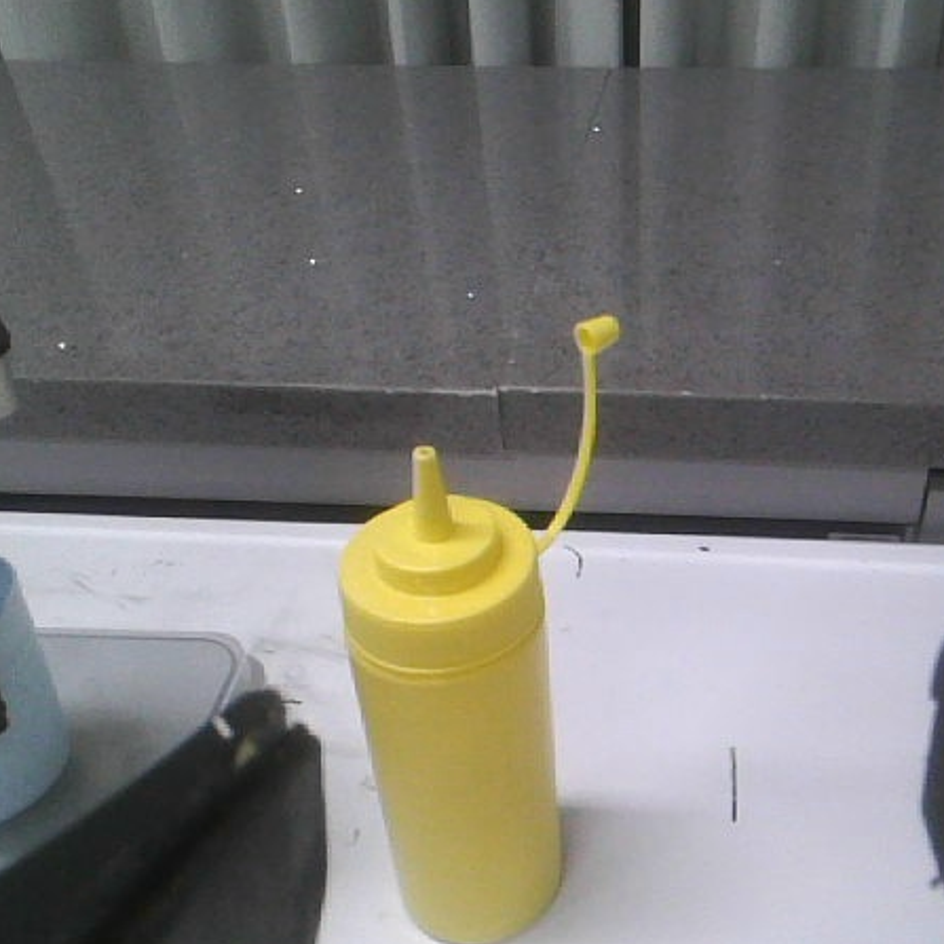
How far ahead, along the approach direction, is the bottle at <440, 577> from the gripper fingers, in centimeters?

16.7 centimeters

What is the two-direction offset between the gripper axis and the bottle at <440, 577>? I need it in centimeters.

Left: 4.8 centimeters; down: 6.0 centimeters

